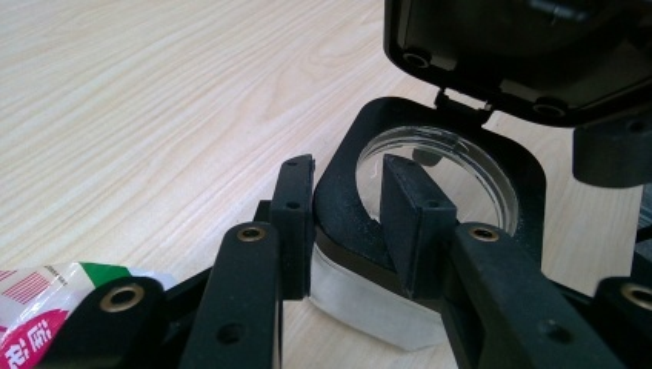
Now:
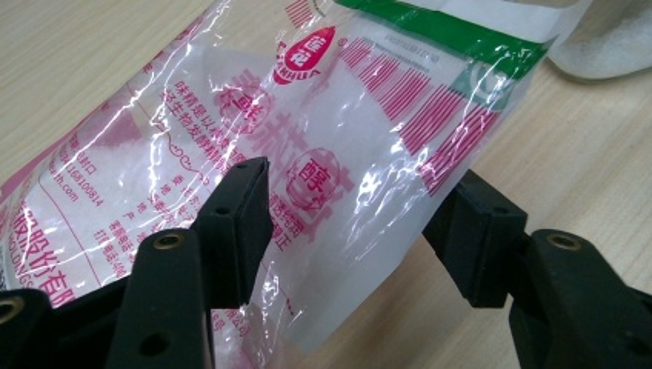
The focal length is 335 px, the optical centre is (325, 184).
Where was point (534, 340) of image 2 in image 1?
on the gripper
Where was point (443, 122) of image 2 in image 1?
out of view
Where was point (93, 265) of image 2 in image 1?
out of view
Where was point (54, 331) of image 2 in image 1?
on the gripper
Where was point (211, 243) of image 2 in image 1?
on the gripper
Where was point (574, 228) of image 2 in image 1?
out of view
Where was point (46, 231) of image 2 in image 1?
out of view
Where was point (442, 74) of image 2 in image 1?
out of view
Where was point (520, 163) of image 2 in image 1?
out of view
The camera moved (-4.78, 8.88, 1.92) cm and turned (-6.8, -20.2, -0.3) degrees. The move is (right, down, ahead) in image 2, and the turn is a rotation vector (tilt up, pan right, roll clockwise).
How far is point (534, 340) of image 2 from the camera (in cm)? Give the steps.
Same point in image 1: it moves with the camera, so can't triangulate
Depth by eye ~ 6.1 cm
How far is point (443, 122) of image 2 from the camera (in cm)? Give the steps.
Same point in image 1: out of view, so can't triangulate
Depth by eye ~ 9.3 cm
